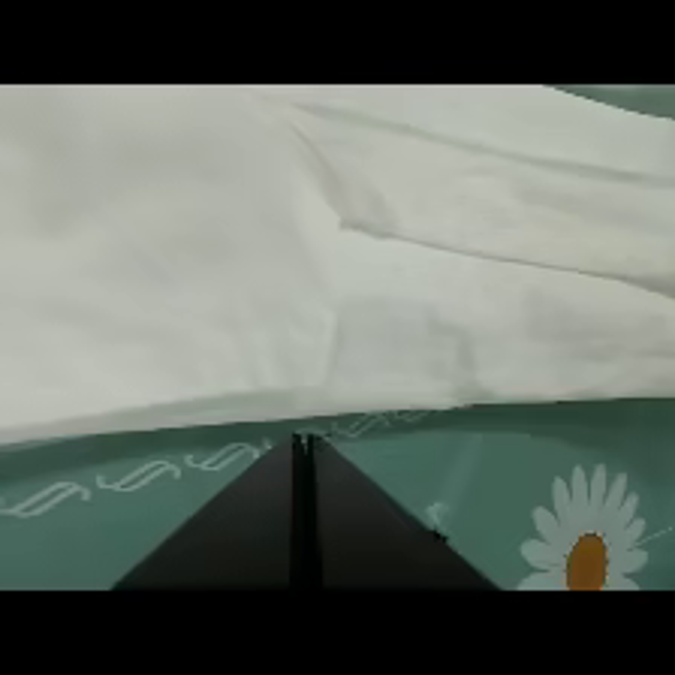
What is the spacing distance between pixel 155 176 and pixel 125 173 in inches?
0.45

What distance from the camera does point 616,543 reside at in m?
0.440

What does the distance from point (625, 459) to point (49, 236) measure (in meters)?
0.358

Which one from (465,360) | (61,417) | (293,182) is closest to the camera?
(61,417)

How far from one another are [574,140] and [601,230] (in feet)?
0.181

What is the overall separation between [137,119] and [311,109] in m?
0.079

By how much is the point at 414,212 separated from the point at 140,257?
0.138 metres

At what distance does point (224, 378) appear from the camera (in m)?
0.289

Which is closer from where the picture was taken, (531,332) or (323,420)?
(323,420)

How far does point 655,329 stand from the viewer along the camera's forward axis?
17.98 inches

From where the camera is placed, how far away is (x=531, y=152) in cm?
39.0

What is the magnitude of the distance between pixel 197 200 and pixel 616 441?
0.299 meters

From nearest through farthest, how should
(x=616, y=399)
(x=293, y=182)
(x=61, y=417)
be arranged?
(x=61, y=417), (x=293, y=182), (x=616, y=399)

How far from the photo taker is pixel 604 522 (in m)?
0.433

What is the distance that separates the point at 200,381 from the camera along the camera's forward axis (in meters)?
0.284

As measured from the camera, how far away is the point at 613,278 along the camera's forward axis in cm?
43.6

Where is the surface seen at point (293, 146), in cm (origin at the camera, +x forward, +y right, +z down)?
(30.5, -0.9, -8.6)

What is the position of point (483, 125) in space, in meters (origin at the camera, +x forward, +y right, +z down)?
(0.369, 0.086, -0.114)

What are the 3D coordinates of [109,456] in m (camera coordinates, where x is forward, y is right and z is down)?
(0.264, -0.075, 0.039)

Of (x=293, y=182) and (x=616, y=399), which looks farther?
(x=616, y=399)

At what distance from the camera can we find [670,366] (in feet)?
1.531

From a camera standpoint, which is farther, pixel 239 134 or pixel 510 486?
pixel 510 486

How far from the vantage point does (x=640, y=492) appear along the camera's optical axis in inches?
17.83
